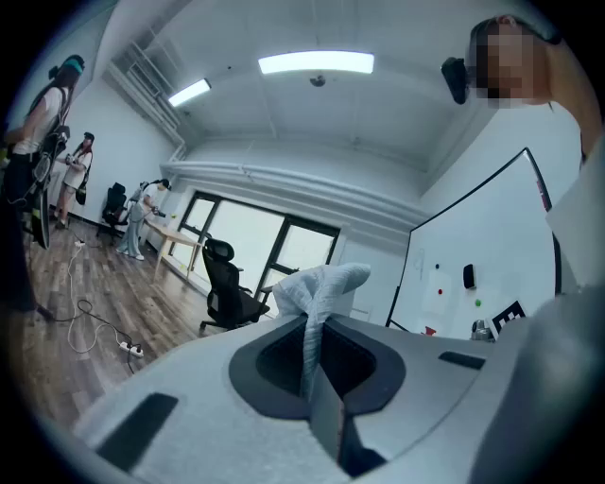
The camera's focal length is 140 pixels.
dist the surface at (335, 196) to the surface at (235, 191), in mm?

Approx. 1783 mm.

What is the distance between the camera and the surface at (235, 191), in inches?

Approx. 92.6 in.

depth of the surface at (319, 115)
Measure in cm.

Approx. 184.2 cm.

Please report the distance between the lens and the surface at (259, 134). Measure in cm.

Approx. 246.9 cm.

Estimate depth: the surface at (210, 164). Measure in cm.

Approx. 192.2 cm.

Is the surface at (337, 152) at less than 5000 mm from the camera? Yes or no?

Yes.

